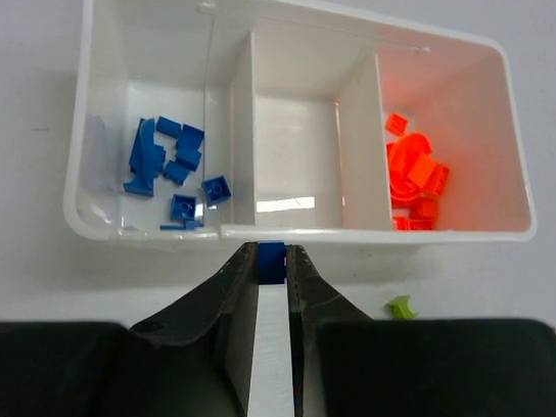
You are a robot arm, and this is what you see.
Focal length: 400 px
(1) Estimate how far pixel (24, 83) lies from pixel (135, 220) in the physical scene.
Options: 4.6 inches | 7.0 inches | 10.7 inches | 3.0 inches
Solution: 4.6 inches
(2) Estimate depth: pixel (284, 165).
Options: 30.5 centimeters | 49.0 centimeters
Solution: 30.5 centimeters
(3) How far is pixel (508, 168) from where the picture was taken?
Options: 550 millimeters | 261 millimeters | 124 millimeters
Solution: 261 millimeters
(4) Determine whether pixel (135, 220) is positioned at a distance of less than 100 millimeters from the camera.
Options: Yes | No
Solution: No
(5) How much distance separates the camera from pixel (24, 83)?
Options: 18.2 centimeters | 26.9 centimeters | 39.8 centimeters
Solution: 26.9 centimeters
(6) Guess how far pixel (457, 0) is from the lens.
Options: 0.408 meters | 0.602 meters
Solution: 0.408 meters
